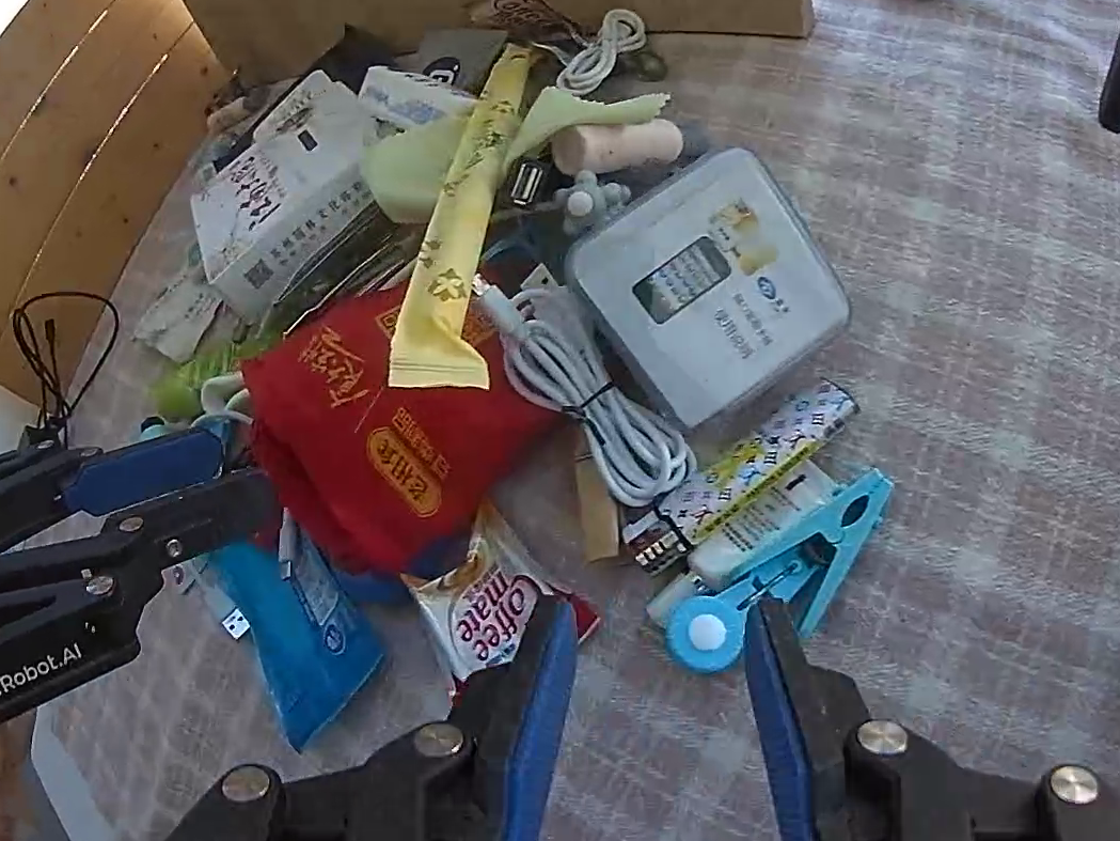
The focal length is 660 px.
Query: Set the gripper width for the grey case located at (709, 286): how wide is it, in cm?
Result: Approx. 7 centimeters
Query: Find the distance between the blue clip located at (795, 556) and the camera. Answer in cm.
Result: Approx. 18 centimeters
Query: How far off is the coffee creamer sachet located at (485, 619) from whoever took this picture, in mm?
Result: Approx. 211 millimeters
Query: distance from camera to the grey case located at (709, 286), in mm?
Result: Approx. 187 millimeters
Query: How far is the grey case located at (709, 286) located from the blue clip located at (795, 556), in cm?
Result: Approx. 8 centimeters
